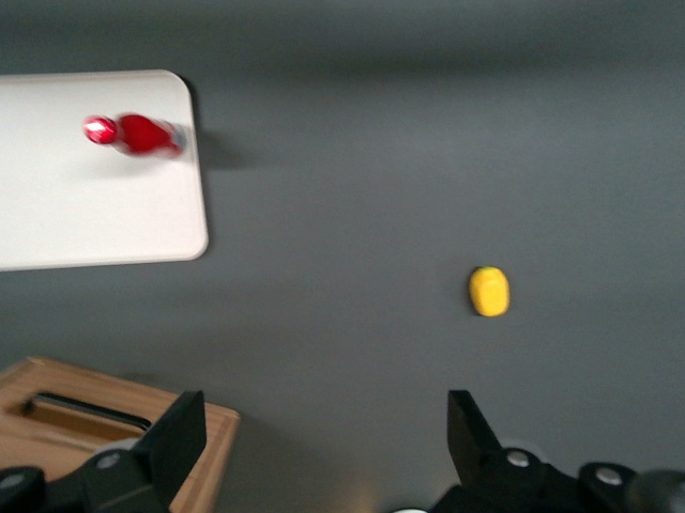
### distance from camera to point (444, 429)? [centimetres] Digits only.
71.6

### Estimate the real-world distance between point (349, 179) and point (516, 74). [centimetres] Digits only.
28.4

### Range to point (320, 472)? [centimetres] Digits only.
72.2

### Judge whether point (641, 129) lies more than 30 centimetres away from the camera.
yes

